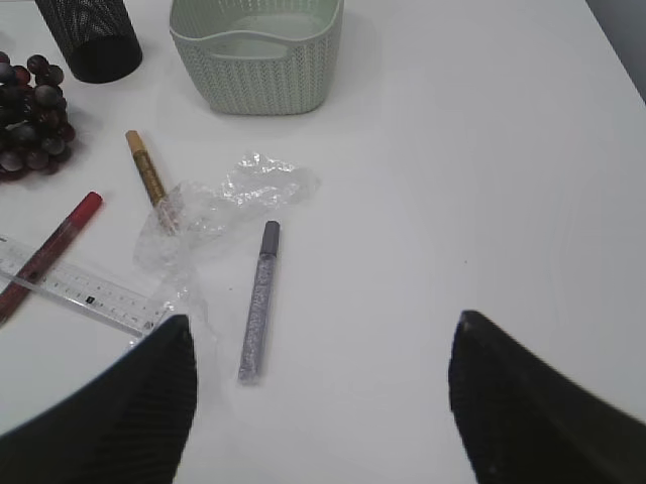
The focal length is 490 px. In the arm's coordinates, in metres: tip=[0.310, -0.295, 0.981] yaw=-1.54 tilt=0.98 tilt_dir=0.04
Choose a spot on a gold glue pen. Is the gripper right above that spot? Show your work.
Gold glue pen: pixel (146, 166)
Going straight down, the gripper lands at: (323, 450)
Offset right in the picture ≈ -0.152 m
Offset up in the picture ≈ 0.236 m
Picture right, in the arm's axes = (cos(yaw), sin(yaw)) = (cos(-1.54), sin(-1.54)) = (0.031, -1.000)
Picture up, in the arm's axes = (-sin(yaw), cos(yaw)) = (1.000, 0.031)
Move = offset right × picture right + offset up × picture up = -0.152 × (0.031, -1.000) + 0.236 × (1.000, 0.031) = (0.231, 0.159) m
New position = tip + move = (0.310, -0.295) + (0.231, 0.159) = (0.541, -0.136) m
Length of the move = √(0.231² + 0.159²) = 0.280 m
Lined up (within 0.02 m)? 0.280 ≥ 0.02, so no
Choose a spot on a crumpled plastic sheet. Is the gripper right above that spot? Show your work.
Crumpled plastic sheet: pixel (218, 206)
Going straight down, the gripper lands at: (323, 450)
Offset right in the picture ≈ -0.086 m
Offset up in the picture ≈ 0.197 m
Picture right, in the arm's axes = (cos(yaw), sin(yaw)) = (cos(-1.54), sin(-1.54)) = (0.031, -1.000)
Picture up, in the arm's axes = (-sin(yaw), cos(yaw)) = (1.000, 0.031)
Move = offset right × picture right + offset up × picture up = -0.086 × (0.031, -1.000) + 0.197 × (1.000, 0.031) = (0.194, 0.092) m
New position = tip + move = (0.310, -0.295) + (0.194, 0.092) = (0.504, -0.203) m
Length of the move = √(0.194² + 0.092²) = 0.215 m
Lined up (within 0.02 m)? 0.215 ≥ 0.02, so no
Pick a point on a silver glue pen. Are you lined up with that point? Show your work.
Silver glue pen: pixel (259, 296)
Going straight down, the gripper lands at: (323, 450)
Offset right in the picture ≈ -0.044 m
Offset up in the picture ≈ 0.102 m
Picture right, in the arm's axes = (cos(yaw), sin(yaw)) = (cos(-1.54), sin(-1.54)) = (0.031, -1.000)
Picture up, in the arm's axes = (-sin(yaw), cos(yaw)) = (1.000, 0.031)
Move = offset right × picture right + offset up × picture up = -0.044 × (0.031, -1.000) + 0.102 × (1.000, 0.031) = (0.101, 0.047) m
New position = tip + move = (0.310, -0.295) + (0.101, 0.047) = (0.411, -0.248) m
Length of the move = √(0.101² + 0.047²) = 0.111 m
Lined up (within 0.02 m)? 0.111 ≥ 0.02, so no
